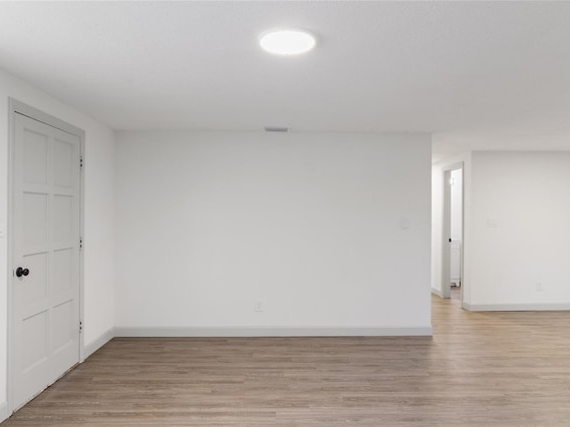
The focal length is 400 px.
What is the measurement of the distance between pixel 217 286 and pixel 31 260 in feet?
6.74

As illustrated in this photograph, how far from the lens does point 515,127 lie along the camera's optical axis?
14.1 ft

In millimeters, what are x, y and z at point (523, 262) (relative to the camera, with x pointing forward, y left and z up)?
(5932, -3594, -734)

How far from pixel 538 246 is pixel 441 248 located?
4.66 ft

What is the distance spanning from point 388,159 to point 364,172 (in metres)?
0.33

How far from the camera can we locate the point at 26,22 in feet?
6.49

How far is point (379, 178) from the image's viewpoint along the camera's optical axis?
4.72 m

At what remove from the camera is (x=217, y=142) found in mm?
4663

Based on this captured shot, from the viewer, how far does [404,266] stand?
15.5 ft

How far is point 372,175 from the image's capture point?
4.72m

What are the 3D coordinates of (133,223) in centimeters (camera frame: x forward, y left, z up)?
(464, 175, -11)

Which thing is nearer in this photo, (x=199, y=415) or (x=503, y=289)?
(x=199, y=415)

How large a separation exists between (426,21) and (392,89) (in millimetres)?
1102

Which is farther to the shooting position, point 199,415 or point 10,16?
point 199,415

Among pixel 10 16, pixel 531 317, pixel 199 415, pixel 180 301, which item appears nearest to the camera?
pixel 10 16

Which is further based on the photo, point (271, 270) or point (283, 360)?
point (271, 270)

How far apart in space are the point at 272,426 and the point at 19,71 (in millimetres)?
2901

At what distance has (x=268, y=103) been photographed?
136 inches

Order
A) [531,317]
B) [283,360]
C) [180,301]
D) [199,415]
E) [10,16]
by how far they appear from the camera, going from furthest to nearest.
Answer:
[531,317]
[180,301]
[283,360]
[199,415]
[10,16]

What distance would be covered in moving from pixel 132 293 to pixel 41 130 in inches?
85.8

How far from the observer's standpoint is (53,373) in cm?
333

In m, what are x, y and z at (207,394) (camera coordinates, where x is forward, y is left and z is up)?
(3.12, 0.61, -1.41)

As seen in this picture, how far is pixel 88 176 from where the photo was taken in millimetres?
3932
